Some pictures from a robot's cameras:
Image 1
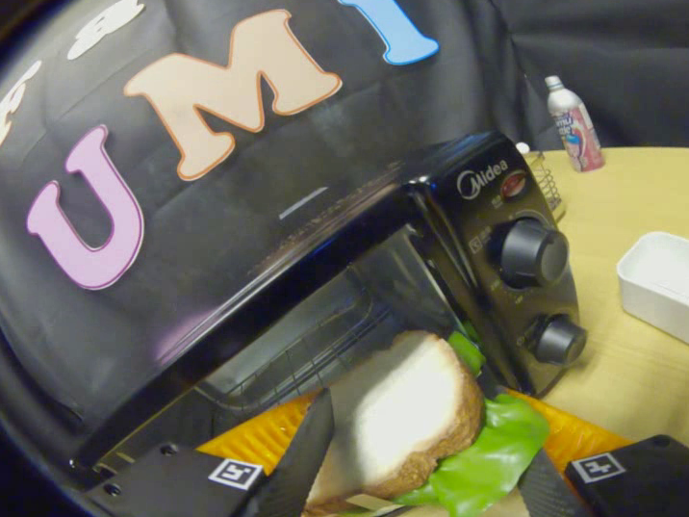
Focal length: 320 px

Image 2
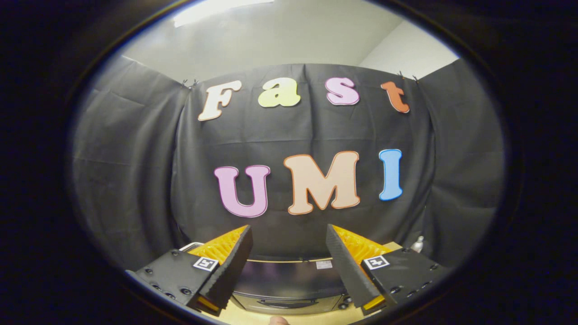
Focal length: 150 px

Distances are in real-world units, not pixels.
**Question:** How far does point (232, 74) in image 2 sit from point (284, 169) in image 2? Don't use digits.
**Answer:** thirty-two inches

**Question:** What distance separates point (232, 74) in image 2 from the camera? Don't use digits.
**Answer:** twenty-nine inches

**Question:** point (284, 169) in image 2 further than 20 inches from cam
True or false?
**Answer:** true

